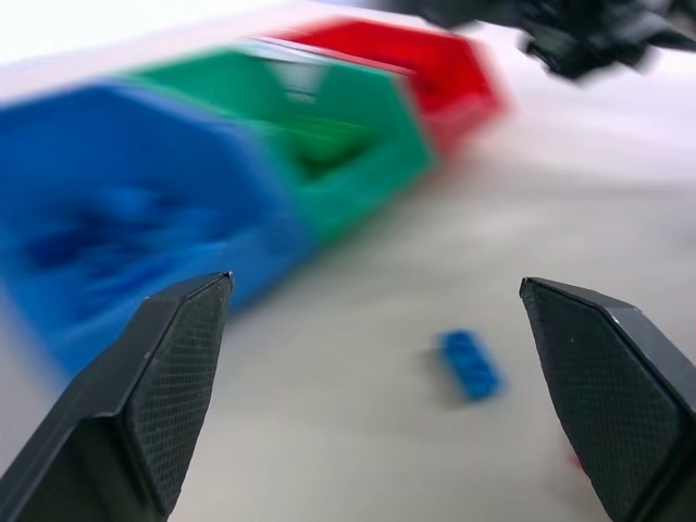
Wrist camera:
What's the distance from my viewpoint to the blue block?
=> 7.4 inches.
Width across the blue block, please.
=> 0.8 inches.
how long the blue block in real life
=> 1.4 inches.
